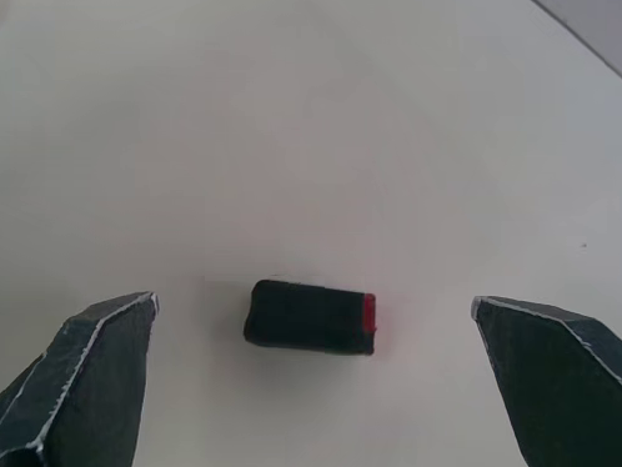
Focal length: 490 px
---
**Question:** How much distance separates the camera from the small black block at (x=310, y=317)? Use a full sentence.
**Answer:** From where the picture was taken, the small black block at (x=310, y=317) is about 0.124 metres away.

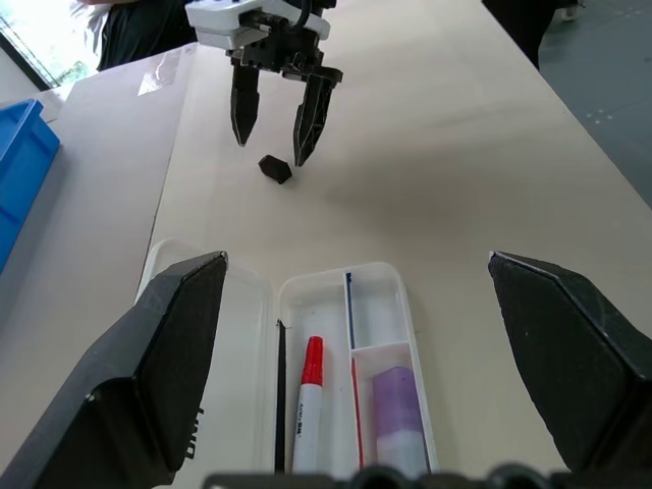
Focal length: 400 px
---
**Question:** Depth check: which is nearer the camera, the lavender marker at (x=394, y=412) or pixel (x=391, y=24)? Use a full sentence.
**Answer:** When the lavender marker at (x=394, y=412) and pixel (x=391, y=24) are compared by distance to the camera, the closer is the lavender marker at (x=394, y=412).

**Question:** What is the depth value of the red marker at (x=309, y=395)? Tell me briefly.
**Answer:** The red marker at (x=309, y=395) sits 0.239 metres from the camera.

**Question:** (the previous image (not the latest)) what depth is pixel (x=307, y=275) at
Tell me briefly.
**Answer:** In camera coordinates, pixel (x=307, y=275) has a depth of 0.136 metres.

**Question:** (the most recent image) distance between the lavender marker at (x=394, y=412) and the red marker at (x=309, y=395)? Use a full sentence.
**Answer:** The straight-line distance between the lavender marker at (x=394, y=412) and the red marker at (x=309, y=395) is 0.052 metres.

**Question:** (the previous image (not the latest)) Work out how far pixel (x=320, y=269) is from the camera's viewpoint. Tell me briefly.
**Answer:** Along the camera's viewing axis, pixel (x=320, y=269) is 0.137 metres out.

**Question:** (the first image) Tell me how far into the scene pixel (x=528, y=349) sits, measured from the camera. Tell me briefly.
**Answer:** The range from the camera to pixel (x=528, y=349) is 0.083 metres.

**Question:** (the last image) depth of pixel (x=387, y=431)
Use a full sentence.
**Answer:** Judging by eye, pixel (x=387, y=431) is 0.214 metres from the camera.

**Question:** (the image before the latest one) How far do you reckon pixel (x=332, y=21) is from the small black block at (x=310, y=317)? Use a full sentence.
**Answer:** As the crow flies, pixel (x=332, y=21) to the small black block at (x=310, y=317) is 0.102 metres.

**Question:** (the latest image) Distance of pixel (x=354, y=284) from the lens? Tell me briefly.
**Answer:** Measured from the camera, pixel (x=354, y=284) is 0.284 metres away.

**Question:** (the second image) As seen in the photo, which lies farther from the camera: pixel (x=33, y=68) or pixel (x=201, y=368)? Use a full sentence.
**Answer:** Of pixel (x=33, y=68) and pixel (x=201, y=368), the camera is farther from pixel (x=33, y=68).

